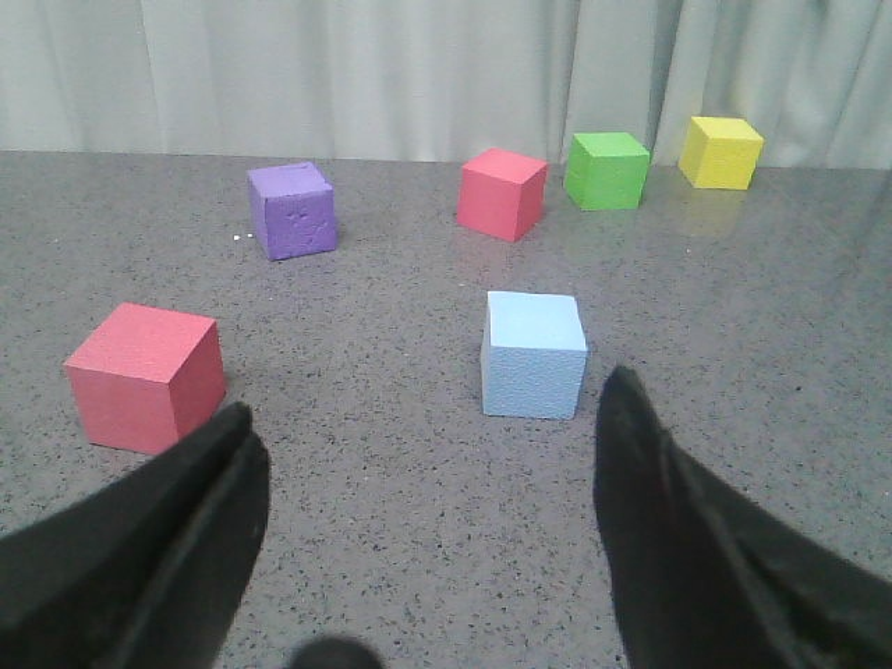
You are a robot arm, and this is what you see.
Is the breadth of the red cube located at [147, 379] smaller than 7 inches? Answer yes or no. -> Yes
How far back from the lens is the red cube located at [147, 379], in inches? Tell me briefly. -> 14.4 inches.
